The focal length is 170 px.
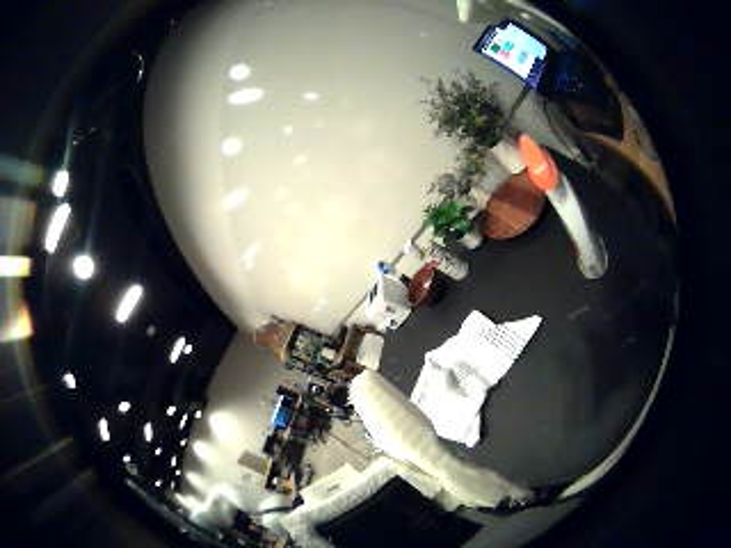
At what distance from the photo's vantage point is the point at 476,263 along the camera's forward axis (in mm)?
551

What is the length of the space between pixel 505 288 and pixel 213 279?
4.075 metres

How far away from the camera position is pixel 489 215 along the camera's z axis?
0.508 meters

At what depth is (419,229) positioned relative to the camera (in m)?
0.882

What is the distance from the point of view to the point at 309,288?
5.282 feet

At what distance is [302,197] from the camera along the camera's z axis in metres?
0.915

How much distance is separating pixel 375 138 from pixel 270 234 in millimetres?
996

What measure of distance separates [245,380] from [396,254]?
20.692 ft

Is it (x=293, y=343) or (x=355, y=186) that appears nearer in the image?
(x=355, y=186)

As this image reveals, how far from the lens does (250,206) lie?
1.041m

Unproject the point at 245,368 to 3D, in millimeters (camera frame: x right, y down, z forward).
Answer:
(-3959, 3250, 4500)

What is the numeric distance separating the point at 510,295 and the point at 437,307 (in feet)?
1.067

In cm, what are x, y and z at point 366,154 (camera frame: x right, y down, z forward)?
(0.7, -51.8, 67.5)

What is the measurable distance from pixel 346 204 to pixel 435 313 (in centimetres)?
69.5

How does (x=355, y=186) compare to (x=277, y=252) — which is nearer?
(x=355, y=186)

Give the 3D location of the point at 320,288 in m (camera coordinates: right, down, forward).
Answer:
(-0.403, 0.164, 1.551)

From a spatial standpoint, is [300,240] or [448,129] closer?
[448,129]

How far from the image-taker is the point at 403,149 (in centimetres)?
62.3

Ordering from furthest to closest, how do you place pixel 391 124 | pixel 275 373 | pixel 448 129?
pixel 275 373
pixel 391 124
pixel 448 129

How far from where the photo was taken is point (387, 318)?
87.1cm

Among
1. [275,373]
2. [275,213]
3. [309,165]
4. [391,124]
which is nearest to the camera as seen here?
[391,124]

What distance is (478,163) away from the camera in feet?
1.518

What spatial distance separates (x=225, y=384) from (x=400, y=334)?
6.547 metres
